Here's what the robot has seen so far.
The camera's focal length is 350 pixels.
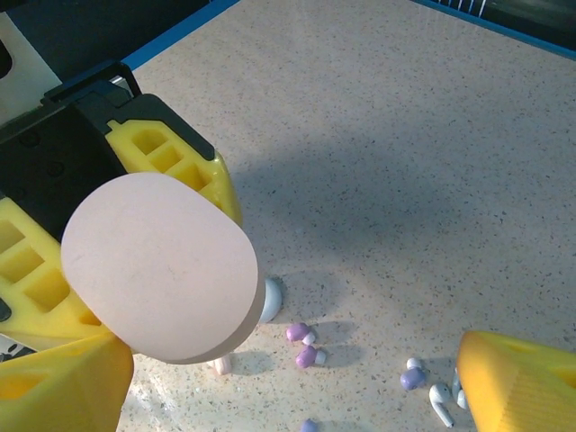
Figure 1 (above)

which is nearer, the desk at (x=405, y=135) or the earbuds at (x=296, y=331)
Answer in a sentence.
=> Of the two, the desk at (x=405, y=135) and the earbuds at (x=296, y=331), the one nearest the camera is the earbuds.
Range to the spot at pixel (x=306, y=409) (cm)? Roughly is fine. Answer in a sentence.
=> In camera coordinates, the spot at pixel (x=306, y=409) has a depth of 31 centimeters.
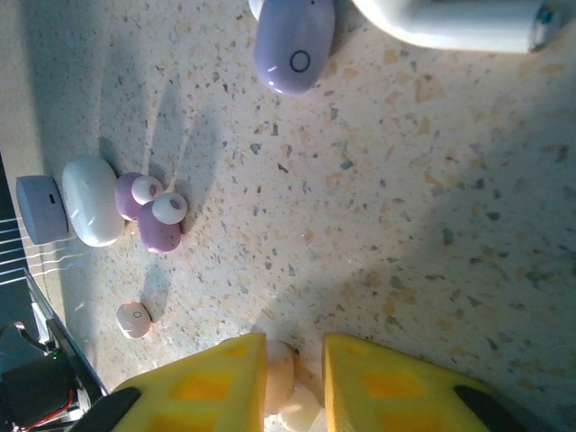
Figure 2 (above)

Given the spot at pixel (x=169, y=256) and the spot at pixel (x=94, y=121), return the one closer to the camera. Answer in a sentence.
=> Of the spot at pixel (x=169, y=256) and the spot at pixel (x=94, y=121), the one in front from the camera's view is the spot at pixel (x=169, y=256).
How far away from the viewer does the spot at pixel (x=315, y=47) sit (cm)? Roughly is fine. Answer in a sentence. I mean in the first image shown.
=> Looking through the camera, the spot at pixel (x=315, y=47) is about 56 centimeters away.
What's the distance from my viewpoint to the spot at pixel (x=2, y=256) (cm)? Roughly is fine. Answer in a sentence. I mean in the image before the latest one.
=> The spot at pixel (x=2, y=256) is at a depth of 10 centimeters.
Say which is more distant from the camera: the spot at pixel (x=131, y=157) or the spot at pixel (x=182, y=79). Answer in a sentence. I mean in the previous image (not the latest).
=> As for the spot at pixel (x=131, y=157) and the spot at pixel (x=182, y=79), the farther away is the spot at pixel (x=182, y=79).
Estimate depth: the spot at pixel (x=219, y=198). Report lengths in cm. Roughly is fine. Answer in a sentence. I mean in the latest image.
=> From the lens, the spot at pixel (x=219, y=198) is about 12 centimeters away.
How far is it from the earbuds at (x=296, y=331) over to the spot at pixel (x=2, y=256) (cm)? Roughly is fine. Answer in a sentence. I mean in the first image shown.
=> The distance of the earbuds at (x=296, y=331) from the spot at pixel (x=2, y=256) is about 27 centimeters.
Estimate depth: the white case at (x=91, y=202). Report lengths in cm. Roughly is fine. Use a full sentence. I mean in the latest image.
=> The distance between the camera and the white case at (x=91, y=202) comes out to 17 centimeters.
